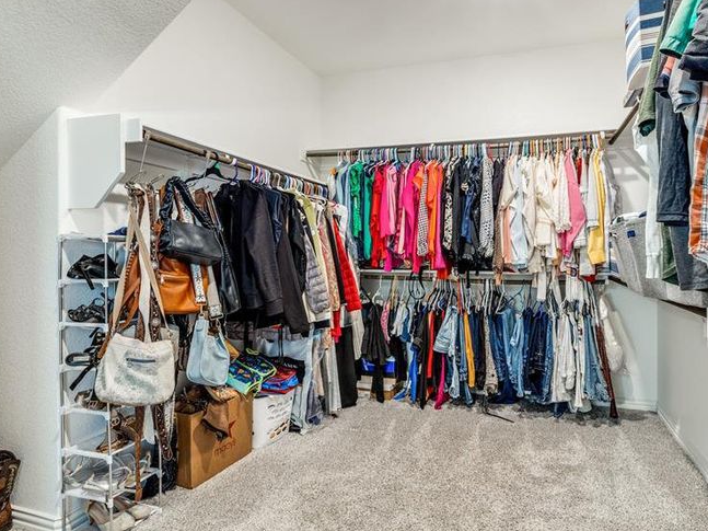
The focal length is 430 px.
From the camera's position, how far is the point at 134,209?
188cm

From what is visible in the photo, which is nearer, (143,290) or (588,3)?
(143,290)

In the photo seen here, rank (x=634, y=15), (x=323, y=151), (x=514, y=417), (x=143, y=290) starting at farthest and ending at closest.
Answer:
(x=323, y=151) > (x=514, y=417) > (x=143, y=290) > (x=634, y=15)

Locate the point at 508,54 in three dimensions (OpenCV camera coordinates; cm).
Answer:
(121, -165, 319)

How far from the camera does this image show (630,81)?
145 centimetres

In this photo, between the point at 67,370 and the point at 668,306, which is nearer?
the point at 67,370

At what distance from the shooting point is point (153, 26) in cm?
173

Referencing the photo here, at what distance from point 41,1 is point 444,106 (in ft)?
8.60

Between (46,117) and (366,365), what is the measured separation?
97.2 inches

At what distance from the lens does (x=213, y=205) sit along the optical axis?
7.51 ft

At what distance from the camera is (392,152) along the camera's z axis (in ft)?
11.1

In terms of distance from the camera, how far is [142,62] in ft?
7.53

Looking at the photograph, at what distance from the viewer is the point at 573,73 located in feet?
9.82

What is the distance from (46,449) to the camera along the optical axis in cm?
197

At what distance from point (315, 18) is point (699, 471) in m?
3.43

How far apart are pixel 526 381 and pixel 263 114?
104 inches

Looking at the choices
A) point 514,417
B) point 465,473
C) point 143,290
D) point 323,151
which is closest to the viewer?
point 143,290

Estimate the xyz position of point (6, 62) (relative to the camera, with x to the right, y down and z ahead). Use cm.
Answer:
(-117, -69, 161)

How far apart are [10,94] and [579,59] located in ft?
10.8

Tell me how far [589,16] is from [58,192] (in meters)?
3.12

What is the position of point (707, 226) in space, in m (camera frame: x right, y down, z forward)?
(0.74, -0.08, 0.81)

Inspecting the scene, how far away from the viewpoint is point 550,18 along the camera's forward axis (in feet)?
8.75
